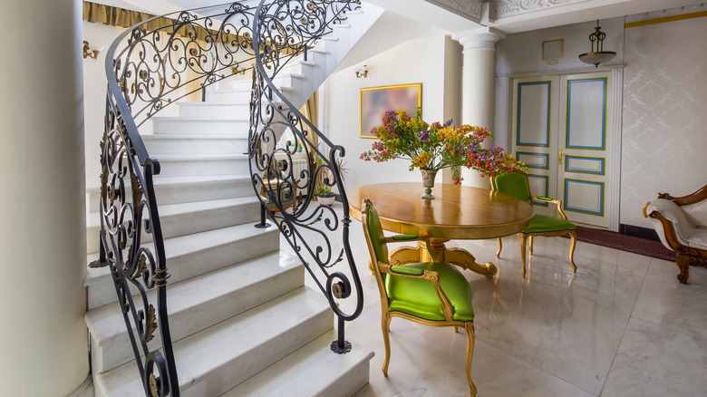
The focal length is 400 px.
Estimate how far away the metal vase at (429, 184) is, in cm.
321.4
